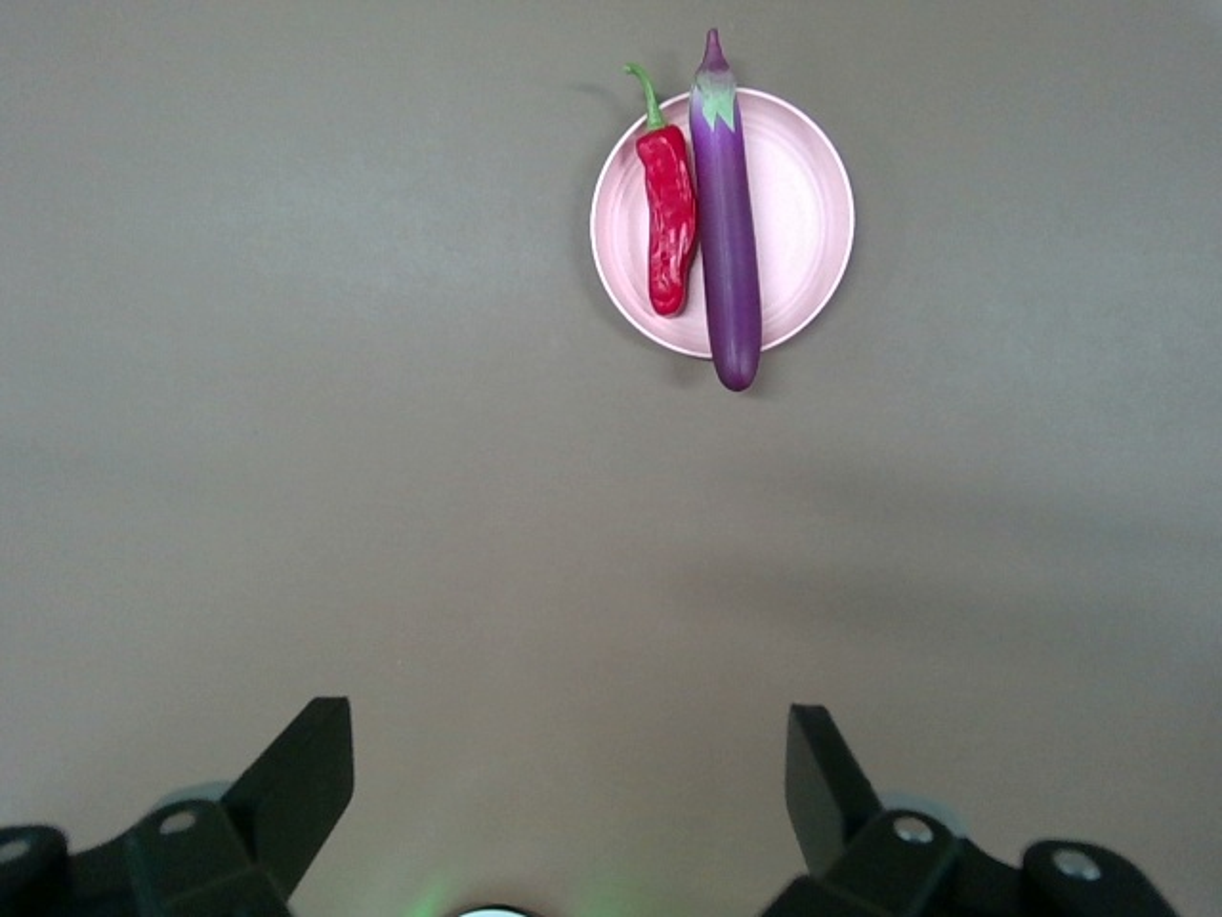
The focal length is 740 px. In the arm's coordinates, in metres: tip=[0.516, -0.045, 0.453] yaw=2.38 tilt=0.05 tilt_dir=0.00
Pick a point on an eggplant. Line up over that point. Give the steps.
Eggplant: at (728, 228)
Going straight down, the gripper lands at: (624, 474)
Gap right in the picture ≈ 0.079 m
Gap up in the picture ≈ 0.185 m
Picture right, in the arm's axes = (cos(yaw), sin(yaw)) = (cos(2.38), sin(2.38)) = (-0.724, 0.690)
Picture up, in the arm's axes = (-sin(yaw), cos(yaw)) = (-0.690, -0.724)
Move = gap right * picture right + gap up * picture up = 0.079 * (-0.724, 0.690) + 0.185 * (-0.690, -0.724) = (-0.185, -0.079) m
Goal = tip + move = (0.516, -0.045) + (-0.185, -0.079) = (0.331, -0.124) m
Distance to move = sqrt((-0.185)^2 + (-0.079)^2) = 0.201 m
Lined up before the move (within 0.02 m)? 0.201 >= 0.02, so no
